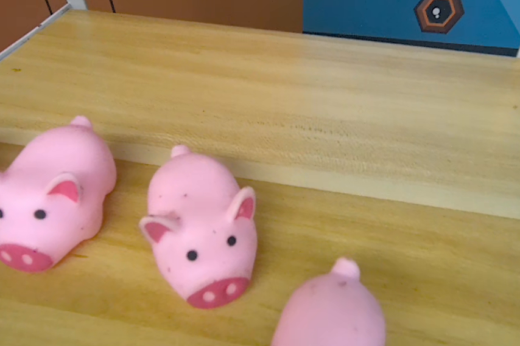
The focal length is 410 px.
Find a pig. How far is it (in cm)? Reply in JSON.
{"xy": [50, 191], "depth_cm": 12.2}
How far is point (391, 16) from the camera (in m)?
0.41
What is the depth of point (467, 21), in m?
0.41
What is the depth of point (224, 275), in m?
0.12
